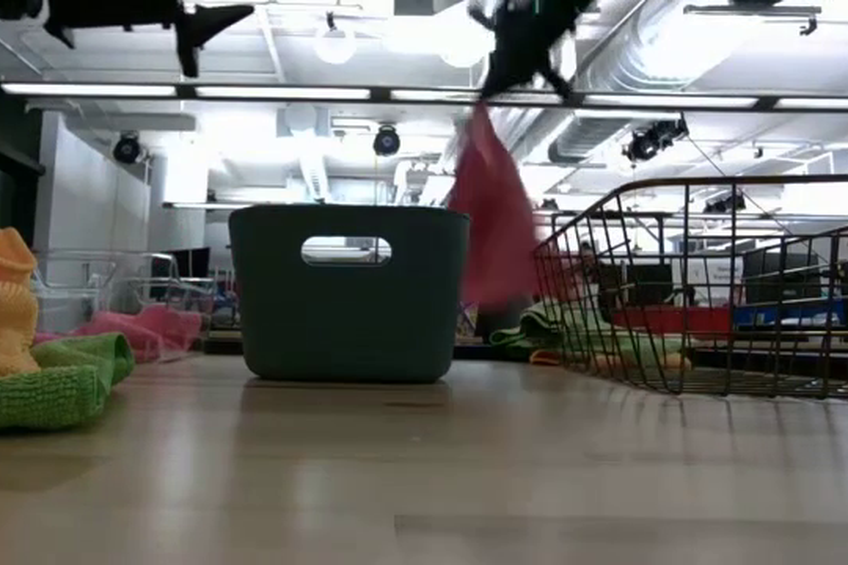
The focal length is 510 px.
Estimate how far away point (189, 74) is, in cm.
62.5
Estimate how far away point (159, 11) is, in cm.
55.8
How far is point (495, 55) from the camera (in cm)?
66.0
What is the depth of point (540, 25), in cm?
61.0
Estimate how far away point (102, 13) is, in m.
0.55
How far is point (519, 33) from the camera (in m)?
0.62
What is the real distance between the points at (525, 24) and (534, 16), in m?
0.01
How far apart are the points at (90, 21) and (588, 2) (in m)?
0.56
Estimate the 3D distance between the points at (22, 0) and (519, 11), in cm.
55.1
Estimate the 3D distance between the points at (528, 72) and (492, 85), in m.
0.05
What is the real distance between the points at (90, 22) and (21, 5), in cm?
6.7
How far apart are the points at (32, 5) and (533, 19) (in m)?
0.55
